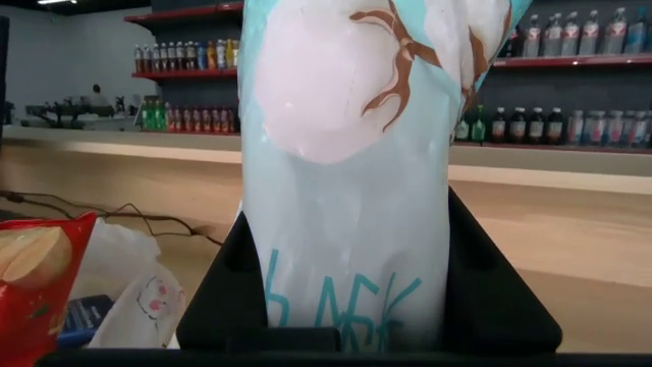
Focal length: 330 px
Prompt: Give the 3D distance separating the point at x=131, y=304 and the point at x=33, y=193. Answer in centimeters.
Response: About 73 cm, straight-line.

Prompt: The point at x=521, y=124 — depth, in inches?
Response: 64 in, roughly.

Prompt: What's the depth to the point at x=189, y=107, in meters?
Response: Around 2.21 m.

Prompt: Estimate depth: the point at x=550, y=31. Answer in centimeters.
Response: Somewhere near 152 cm.

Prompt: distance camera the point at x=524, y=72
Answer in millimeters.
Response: It's about 1726 mm away.

